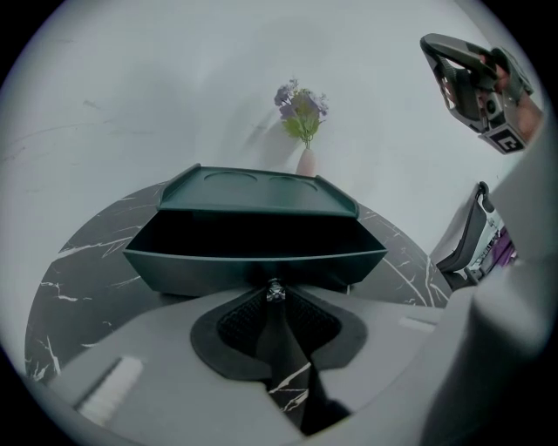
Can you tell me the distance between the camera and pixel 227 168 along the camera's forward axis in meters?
0.23

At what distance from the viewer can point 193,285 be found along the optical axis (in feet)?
0.31

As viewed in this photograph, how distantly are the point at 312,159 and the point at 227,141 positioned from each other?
32.3 centimetres

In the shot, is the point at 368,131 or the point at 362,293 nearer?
the point at 362,293

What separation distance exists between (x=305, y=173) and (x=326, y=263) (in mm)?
342

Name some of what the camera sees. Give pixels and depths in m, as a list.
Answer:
- small metal knob (275, 288): 0.103 m
- box (261, 272): 0.108 m

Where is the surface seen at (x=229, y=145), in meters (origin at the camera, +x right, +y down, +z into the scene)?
(-0.185, -0.291, 0.446)

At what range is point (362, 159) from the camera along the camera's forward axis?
430 millimetres

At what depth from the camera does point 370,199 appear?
0.51 m

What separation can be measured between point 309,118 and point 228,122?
293 millimetres

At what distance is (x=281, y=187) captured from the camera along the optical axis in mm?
199

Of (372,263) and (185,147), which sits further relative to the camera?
(185,147)

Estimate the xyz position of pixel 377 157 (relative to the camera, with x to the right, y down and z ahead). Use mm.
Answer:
(387, -253, 412)

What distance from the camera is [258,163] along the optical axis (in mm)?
481

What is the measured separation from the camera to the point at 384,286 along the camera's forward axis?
15.5cm

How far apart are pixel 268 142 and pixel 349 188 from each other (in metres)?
0.37

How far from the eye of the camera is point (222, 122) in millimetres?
396

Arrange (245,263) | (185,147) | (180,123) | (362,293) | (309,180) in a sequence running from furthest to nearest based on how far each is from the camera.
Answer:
1. (185,147)
2. (180,123)
3. (309,180)
4. (362,293)
5. (245,263)
